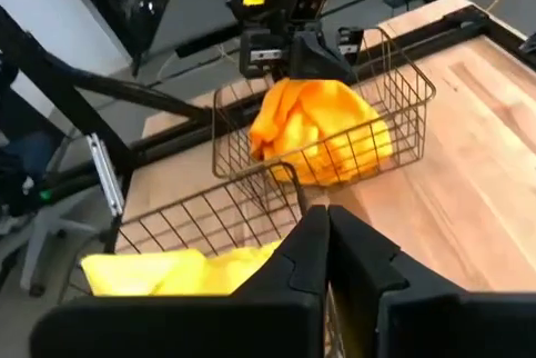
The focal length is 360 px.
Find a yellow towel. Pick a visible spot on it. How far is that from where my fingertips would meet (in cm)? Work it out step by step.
Where the fingertips would meet: pixel (332, 221), depth ≈ 10.9 cm
Yellow towel: pixel (313, 109), depth ≈ 51.6 cm
Forward = object depth - fingertip depth = 51.6 - 10.9 = 40.7 cm
Right of the fingertips ≈ 1.3 cm
Down from the fingertips ≈ -8.9 cm
Distance = √(forward² + right² + down²) = √(40.7² + 1.3² + (-8.9)²) = 41.7 cm
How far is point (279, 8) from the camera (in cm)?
45.5
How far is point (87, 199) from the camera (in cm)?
215.3
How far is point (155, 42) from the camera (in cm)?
105.2
